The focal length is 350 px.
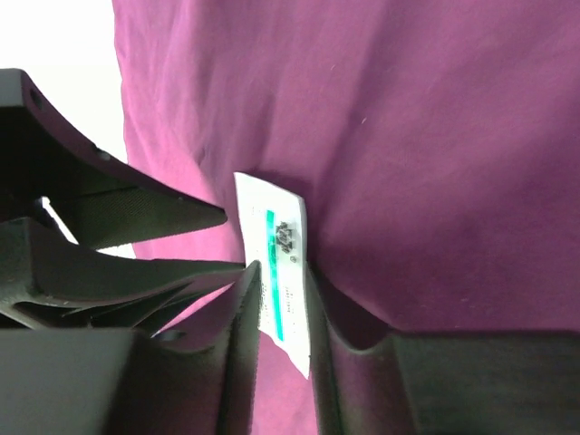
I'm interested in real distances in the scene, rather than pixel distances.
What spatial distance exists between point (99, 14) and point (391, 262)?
0.33 metres

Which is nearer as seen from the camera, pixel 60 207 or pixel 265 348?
pixel 60 207

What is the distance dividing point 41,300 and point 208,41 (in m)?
0.14

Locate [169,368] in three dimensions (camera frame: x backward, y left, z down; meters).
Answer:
(-0.037, 0.013, 0.016)

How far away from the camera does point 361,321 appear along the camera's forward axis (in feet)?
0.26

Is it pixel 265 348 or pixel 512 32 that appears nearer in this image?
pixel 512 32

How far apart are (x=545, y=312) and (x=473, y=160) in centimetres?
3.9

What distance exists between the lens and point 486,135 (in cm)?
8.1

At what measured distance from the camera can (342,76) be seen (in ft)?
0.36

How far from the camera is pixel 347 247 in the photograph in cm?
12.8

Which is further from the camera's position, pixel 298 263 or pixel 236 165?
pixel 236 165

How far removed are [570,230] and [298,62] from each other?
0.316ft

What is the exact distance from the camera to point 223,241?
215mm

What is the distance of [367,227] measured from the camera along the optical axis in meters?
0.12

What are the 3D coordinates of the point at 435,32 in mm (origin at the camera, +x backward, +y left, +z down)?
(-84, -36, -45)

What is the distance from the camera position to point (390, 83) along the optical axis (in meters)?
0.10

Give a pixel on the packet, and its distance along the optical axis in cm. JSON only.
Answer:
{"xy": [282, 246], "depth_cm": 15.5}

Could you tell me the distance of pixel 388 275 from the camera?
0.381ft
